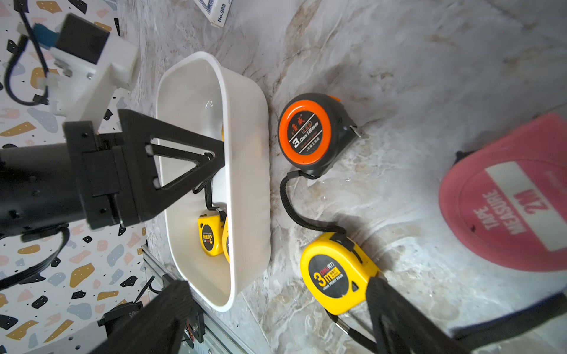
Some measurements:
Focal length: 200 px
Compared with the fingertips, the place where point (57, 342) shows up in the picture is lower.
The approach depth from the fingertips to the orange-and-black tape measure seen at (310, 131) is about 80 mm.
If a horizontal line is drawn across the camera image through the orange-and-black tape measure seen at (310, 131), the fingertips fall below it.
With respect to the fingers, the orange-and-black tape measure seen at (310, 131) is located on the right.
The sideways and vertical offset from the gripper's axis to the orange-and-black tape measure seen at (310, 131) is 21 mm right and 50 mm up.
